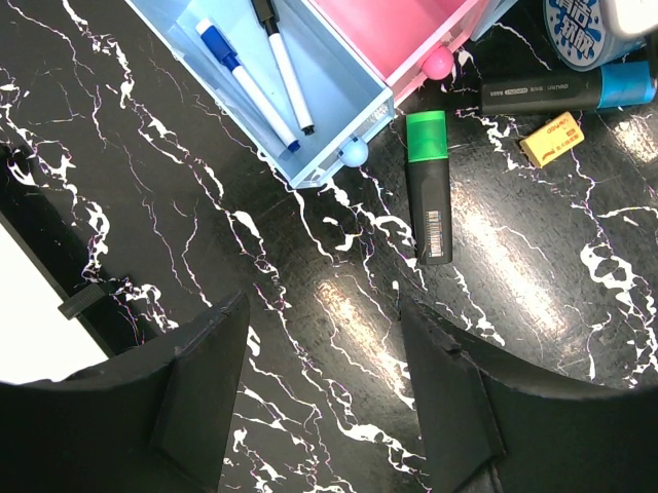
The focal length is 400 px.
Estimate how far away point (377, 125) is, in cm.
26.1
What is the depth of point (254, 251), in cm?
31.0
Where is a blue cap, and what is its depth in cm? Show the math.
Pixel: (625, 85)
Edge pixels: (625, 63), (628, 105)
Size in pixels = √((628 - 625)² + (105 - 63)²) = 42 px
Physical size ≈ 2.6 cm
Distance = focal length · physical size / size in pixels = 400 · 2.6 / 42 = 24.8 cm
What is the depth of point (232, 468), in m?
0.335
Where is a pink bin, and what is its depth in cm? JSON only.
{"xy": [411, 31], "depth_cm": 27.4}
